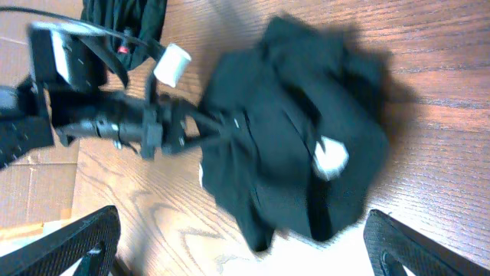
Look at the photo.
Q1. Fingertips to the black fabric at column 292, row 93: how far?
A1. 6.4 inches

